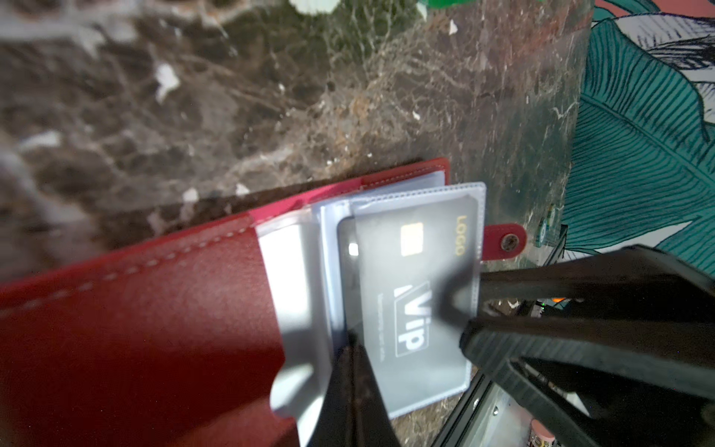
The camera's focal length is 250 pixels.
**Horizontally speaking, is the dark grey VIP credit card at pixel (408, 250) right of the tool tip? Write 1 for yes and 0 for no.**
1

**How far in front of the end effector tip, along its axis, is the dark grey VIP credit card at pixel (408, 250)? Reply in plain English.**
Along the tool axis, the dark grey VIP credit card at pixel (408, 250) sits beyond the tool tip by 0.5 in.

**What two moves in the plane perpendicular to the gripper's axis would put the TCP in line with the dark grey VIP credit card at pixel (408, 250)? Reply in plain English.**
In the tool frame, pointing the fingers straight at the dark grey VIP credit card at pixel (408, 250) calls for a shift of 0.9 in to the right and 1.5 in up.

